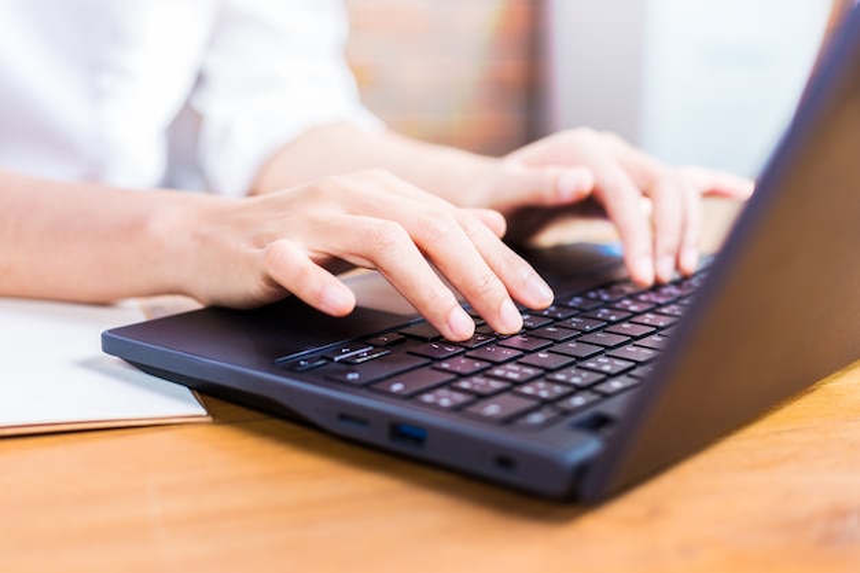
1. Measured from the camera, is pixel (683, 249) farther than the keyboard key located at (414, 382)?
yep
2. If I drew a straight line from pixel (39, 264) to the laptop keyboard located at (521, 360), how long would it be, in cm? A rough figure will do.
It's about 30 centimeters.
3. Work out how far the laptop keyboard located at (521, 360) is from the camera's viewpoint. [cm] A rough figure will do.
Depth: 60 centimeters.
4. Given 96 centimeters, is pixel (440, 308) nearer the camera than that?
yep
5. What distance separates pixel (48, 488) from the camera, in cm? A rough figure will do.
About 55 centimeters.
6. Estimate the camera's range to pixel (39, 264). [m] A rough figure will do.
Estimated at 0.78 meters.
